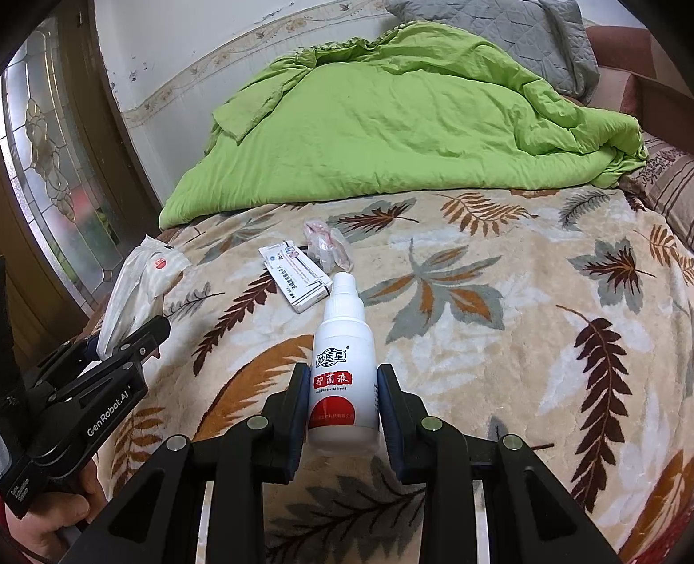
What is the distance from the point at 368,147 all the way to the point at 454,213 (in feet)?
0.804

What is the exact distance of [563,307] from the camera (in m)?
0.200

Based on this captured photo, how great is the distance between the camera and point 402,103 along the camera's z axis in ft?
1.662

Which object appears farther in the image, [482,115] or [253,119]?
[253,119]

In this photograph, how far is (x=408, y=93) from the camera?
509 mm

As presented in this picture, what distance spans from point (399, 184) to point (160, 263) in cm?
42.1

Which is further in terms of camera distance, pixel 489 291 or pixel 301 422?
pixel 489 291

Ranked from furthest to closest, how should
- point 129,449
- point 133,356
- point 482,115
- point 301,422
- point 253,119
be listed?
point 253,119, point 482,115, point 129,449, point 133,356, point 301,422

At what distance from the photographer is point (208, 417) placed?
0.636ft

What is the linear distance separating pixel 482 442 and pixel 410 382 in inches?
4.92

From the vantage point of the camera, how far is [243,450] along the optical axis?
0.063m

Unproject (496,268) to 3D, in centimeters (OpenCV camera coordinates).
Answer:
(16.2, -1.7, 26.5)

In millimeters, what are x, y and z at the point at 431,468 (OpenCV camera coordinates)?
(24, 51, 60)

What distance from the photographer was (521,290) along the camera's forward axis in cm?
23.0

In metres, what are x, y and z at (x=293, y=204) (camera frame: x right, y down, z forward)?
(-0.111, -0.164, 0.548)

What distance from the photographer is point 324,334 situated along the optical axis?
122 millimetres

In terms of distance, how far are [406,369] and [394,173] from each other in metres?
0.385

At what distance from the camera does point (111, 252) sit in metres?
0.762

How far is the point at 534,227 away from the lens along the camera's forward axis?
0.287 meters

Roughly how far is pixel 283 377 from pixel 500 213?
0.355 metres

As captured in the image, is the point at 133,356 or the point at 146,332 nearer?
the point at 133,356

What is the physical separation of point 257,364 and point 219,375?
0.042 m

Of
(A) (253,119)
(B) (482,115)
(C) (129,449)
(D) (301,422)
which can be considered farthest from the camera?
(A) (253,119)
